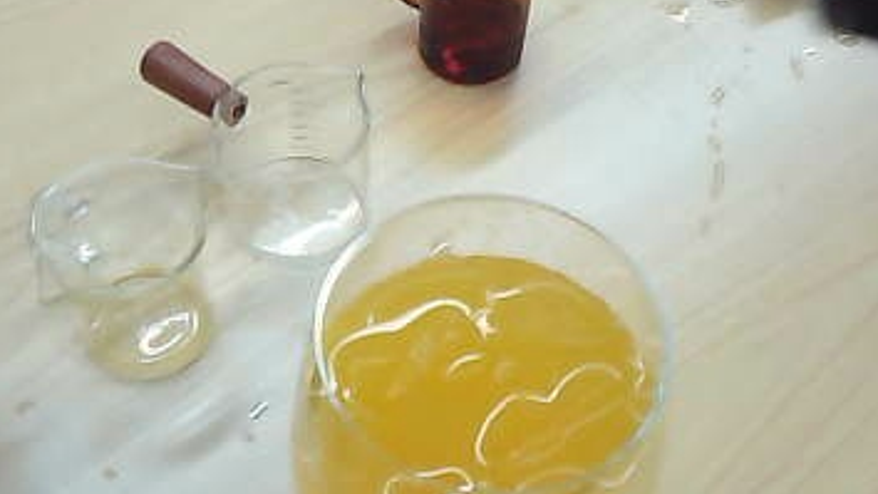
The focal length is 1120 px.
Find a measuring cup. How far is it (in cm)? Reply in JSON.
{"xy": [117, 232], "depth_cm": 46.1}
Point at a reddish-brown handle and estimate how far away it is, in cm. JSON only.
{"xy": [167, 65], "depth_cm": 45.6}
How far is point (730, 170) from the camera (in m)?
0.496
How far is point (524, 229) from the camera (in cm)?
46.1
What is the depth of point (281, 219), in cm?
46.9
